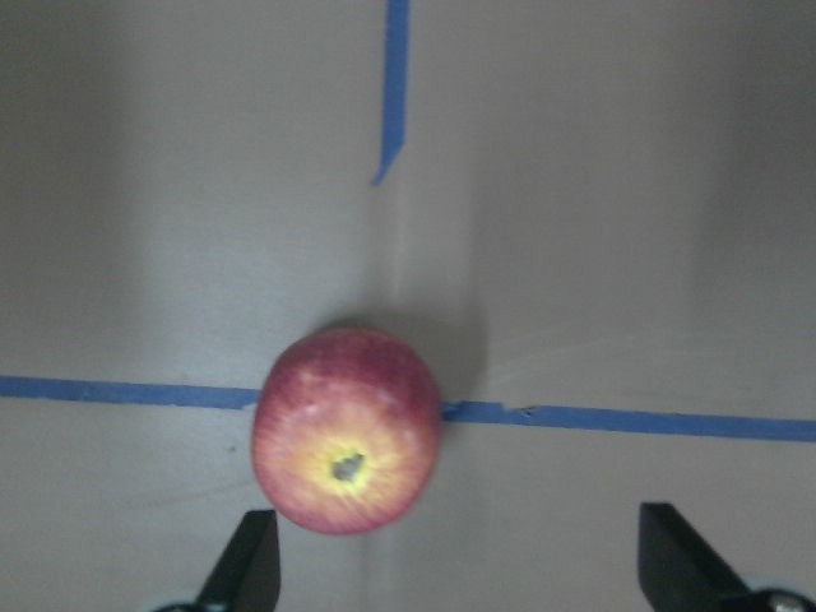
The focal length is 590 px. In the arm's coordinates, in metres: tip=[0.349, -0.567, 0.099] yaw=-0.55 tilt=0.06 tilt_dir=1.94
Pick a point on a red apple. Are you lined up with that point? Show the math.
Red apple: at (347, 427)
Going straight down, the gripper lands at: (449, 415)
Gap right in the picture: about -0.037 m
Gap up in the picture: about 0.010 m (as if seen from straight overhead; perspective puts the point's pixel below the landing spot)
Picture right, in the arm's axes = (cos(yaw), sin(yaw)) = (cos(-0.55), sin(-0.55)) = (0.853, -0.523)
Picture up, in the arm's axes = (-sin(yaw), cos(yaw)) = (0.523, 0.853)
Move = gap right * picture right + gap up * picture up = -0.037 * (0.853, -0.523) + 0.010 * (0.523, 0.853) = (-0.026, 0.028) m
Goal = tip + move = (0.349, -0.567) + (-0.026, 0.028) = (0.323, -0.539) m
Length of the move = sqrt((-0.026)^2 + 0.028^2) = 0.038 m
Lined up (within 0.02 m)? 0.038 >= 0.02, so no
